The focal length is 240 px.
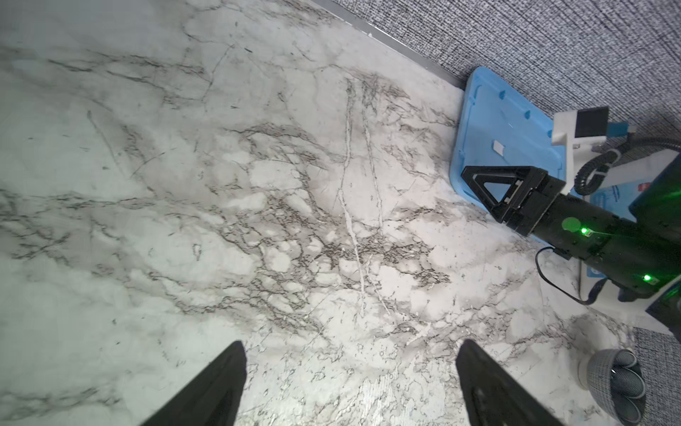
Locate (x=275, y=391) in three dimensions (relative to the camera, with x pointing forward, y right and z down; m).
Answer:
(0.256, -0.081, 0.173)

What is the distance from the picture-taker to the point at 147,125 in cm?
24.3

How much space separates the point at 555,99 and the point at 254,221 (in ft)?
1.971

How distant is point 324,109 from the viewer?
32.2cm

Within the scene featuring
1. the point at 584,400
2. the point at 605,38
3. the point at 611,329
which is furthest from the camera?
the point at 611,329

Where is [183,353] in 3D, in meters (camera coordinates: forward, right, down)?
(0.231, -0.162, 0.122)

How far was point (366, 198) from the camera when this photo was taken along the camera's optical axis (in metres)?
0.328

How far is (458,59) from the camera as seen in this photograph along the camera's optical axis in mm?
429

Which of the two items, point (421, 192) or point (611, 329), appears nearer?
point (421, 192)

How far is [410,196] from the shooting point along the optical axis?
35.7 cm

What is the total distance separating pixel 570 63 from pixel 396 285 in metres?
0.465

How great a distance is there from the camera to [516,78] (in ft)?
1.472

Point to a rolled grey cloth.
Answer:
(615,383)

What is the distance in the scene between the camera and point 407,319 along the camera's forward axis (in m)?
0.329

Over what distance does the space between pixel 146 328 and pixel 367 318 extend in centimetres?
23.1

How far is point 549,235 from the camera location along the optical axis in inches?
10.69

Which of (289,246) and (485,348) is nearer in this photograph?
(289,246)
